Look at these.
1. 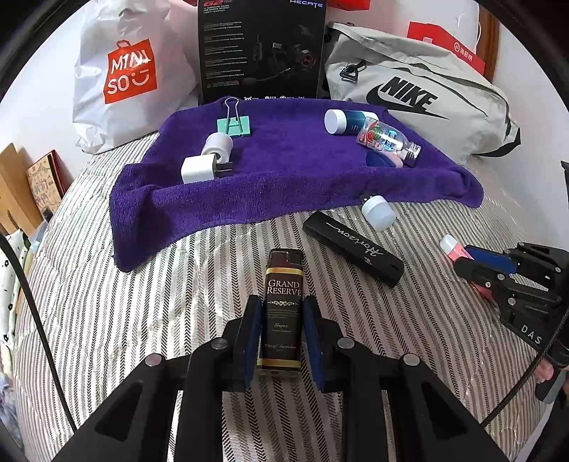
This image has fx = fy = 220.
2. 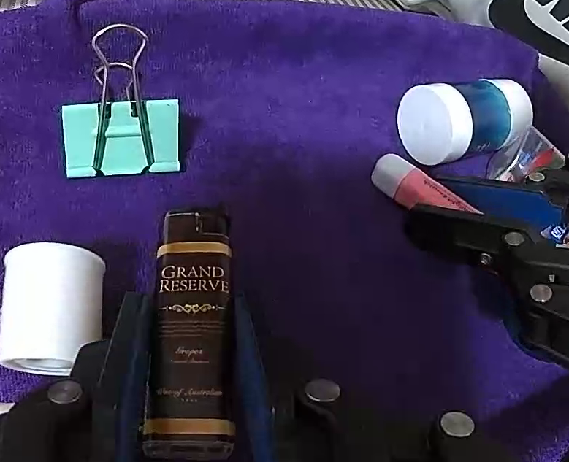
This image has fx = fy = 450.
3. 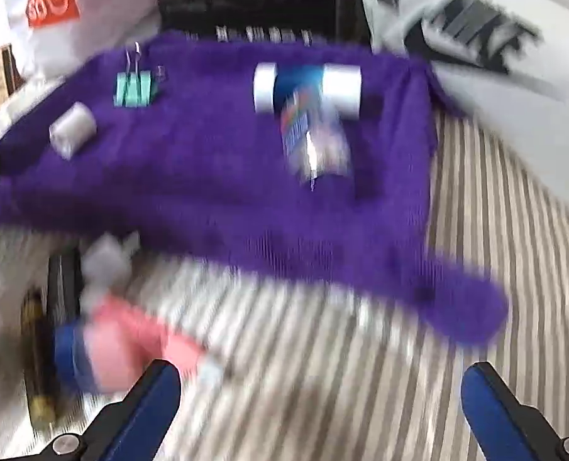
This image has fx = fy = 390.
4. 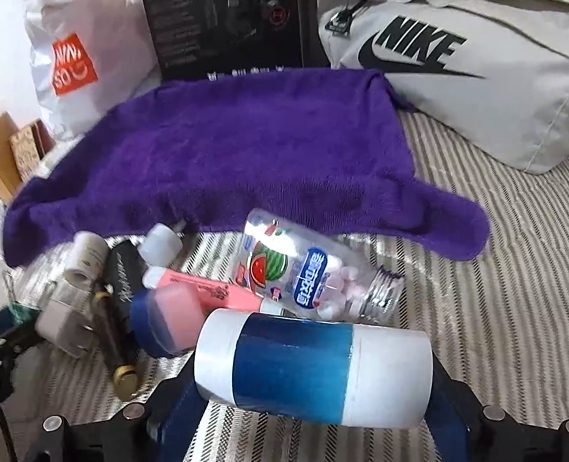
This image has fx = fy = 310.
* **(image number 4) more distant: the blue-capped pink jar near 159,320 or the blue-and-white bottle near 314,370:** The blue-capped pink jar.
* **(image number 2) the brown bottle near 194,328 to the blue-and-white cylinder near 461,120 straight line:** 14 centimeters.
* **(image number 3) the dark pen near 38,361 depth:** 15 centimeters.
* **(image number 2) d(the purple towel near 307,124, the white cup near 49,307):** 13 centimeters.
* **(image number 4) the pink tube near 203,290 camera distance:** 16 centimeters.
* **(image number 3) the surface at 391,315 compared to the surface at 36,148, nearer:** The surface at 391,315.
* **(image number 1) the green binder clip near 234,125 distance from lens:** 24 centimeters.
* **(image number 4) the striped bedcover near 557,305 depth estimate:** 13 centimeters.
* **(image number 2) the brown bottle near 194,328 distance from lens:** 12 centimeters.
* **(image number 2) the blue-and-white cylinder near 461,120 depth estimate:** 18 centimeters.
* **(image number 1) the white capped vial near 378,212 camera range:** 16 centimeters.
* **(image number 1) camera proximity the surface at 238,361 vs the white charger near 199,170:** The surface at 238,361.
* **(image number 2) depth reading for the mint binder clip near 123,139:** 14 centimeters.
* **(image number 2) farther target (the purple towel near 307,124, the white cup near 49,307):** The purple towel.
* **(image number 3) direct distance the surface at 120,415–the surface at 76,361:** 8 centimeters.
